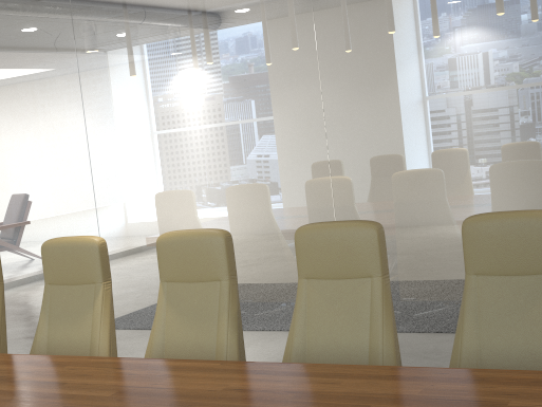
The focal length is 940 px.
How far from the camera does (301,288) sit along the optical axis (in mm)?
4425

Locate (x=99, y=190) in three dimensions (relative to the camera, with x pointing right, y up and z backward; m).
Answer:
(-1.32, 0.10, -7.16)

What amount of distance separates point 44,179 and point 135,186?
2.94 feet

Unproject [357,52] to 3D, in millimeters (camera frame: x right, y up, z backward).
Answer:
(549, 965, -6059)

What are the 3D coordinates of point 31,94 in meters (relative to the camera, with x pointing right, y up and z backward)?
(-1.91, 0.87, -7.37)

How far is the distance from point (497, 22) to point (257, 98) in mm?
1661

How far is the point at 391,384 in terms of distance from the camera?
343cm

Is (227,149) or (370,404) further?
(227,149)

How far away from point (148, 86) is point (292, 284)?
70.8 inches

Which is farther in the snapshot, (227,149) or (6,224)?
(6,224)

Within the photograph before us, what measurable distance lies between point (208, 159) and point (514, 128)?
6.98 feet

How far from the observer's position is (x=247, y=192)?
656cm

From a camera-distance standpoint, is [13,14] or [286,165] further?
[13,14]

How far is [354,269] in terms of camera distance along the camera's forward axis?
4297 millimetres

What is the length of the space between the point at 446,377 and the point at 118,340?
13.9 feet

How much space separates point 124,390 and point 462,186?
2900 mm

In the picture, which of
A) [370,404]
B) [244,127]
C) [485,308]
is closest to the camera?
[370,404]

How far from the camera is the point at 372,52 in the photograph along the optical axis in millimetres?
6016

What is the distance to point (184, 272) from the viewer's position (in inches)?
186

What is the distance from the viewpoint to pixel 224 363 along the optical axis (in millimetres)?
3992

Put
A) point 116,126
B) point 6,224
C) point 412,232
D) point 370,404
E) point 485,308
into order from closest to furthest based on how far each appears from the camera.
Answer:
point 370,404 → point 485,308 → point 412,232 → point 116,126 → point 6,224

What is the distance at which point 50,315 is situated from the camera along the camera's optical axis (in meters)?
5.13

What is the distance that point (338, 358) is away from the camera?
4.28 meters
